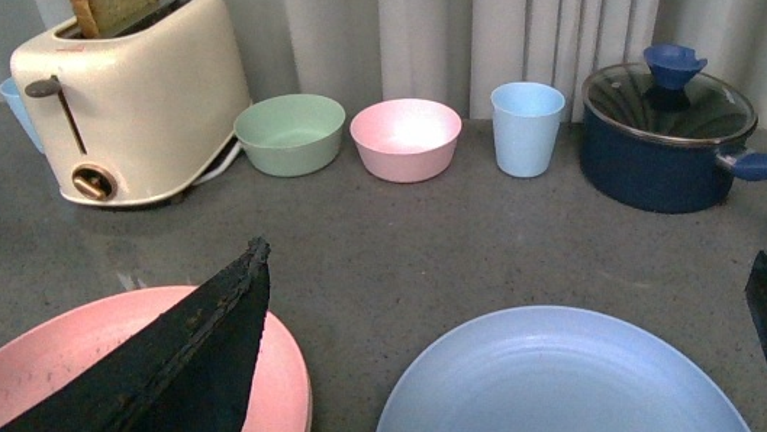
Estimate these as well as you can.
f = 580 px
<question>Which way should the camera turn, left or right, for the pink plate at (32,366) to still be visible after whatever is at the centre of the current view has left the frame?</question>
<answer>left</answer>
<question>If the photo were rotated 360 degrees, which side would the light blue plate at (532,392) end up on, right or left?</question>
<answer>right</answer>
